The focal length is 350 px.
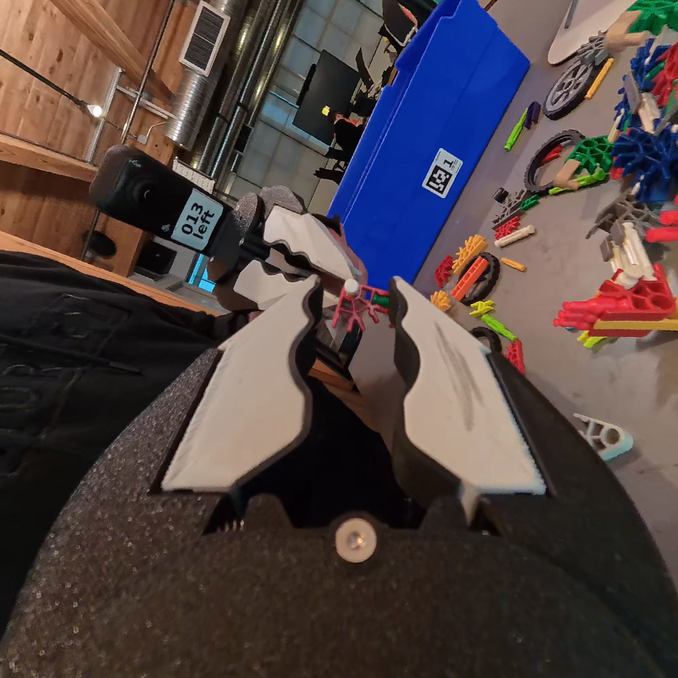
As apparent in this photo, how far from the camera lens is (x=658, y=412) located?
0.428 ft

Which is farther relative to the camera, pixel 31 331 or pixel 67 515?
pixel 31 331

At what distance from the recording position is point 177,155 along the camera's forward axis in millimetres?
4882

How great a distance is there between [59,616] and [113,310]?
33.0 cm

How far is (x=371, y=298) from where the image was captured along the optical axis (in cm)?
15.6

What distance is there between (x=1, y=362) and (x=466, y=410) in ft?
1.003

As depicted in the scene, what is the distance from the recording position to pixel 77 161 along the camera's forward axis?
3.437m

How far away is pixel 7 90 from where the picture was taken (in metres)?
2.761

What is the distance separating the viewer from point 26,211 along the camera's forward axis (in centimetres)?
351.5

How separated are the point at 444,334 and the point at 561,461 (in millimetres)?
43

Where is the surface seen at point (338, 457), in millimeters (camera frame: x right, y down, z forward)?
(3, 102, 315)

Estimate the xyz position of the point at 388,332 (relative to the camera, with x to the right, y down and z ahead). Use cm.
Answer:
(6.2, -1.1, 40.6)

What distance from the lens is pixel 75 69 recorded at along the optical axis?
3.293 m

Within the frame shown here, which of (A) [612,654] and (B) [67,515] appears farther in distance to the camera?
(B) [67,515]

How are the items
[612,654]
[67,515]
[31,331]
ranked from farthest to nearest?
[31,331] > [67,515] > [612,654]

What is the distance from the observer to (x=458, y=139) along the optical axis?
33.3cm

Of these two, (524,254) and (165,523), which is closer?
(165,523)

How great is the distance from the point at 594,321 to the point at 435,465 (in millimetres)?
111

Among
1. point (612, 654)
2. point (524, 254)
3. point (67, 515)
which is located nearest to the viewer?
point (612, 654)

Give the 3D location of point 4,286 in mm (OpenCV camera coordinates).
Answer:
(-276, -46, 307)

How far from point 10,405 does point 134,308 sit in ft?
0.446

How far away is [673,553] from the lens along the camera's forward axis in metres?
0.115

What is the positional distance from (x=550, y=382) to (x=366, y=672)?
178 mm
